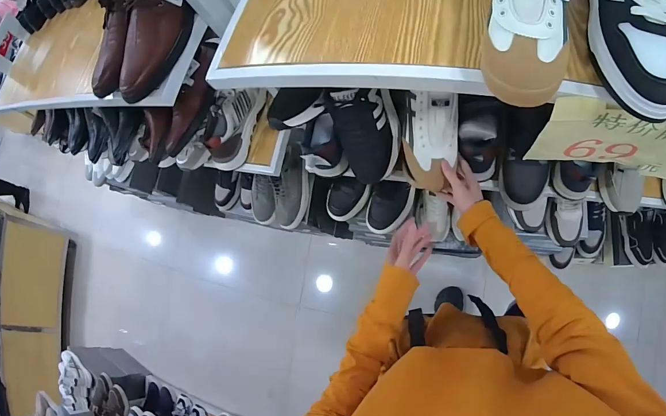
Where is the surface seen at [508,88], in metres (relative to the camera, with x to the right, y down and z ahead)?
(0.158, -0.108, 0.278)

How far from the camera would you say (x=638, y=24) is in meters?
0.206

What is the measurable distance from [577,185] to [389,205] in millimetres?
495

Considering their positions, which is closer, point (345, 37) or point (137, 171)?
point (345, 37)

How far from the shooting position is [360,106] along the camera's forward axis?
56.3cm

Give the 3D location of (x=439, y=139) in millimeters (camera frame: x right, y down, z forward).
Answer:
(177, -114, 561)

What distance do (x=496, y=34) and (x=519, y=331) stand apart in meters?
0.529

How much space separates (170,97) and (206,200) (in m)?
0.973

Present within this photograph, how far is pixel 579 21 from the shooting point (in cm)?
29.1

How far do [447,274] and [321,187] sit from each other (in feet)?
2.098

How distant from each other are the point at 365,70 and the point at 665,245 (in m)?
1.074

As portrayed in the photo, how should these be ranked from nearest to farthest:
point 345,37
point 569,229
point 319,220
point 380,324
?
point 345,37, point 380,324, point 569,229, point 319,220

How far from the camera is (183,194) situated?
132.9 centimetres

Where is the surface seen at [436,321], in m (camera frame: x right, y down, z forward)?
(0.182, 0.207, 0.594)

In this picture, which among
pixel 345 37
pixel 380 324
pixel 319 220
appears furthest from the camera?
pixel 319 220

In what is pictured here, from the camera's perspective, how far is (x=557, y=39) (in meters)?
0.256

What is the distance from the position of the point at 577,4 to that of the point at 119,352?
7.402 feet

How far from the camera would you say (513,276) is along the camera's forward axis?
452 millimetres

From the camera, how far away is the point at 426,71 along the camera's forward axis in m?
0.341

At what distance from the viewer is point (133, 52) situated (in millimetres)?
419

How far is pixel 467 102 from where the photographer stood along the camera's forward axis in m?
0.574

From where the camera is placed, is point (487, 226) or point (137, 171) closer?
point (487, 226)
